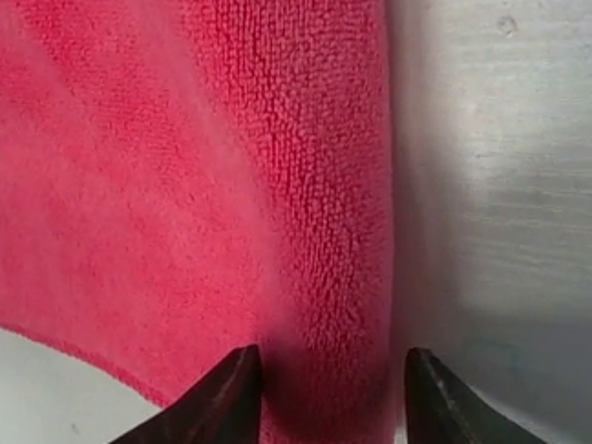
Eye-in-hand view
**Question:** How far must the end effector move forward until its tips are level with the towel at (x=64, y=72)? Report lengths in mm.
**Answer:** roughly 62 millimeters

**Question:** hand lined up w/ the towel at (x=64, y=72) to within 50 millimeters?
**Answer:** no

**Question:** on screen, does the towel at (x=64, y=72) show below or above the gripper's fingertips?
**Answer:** above

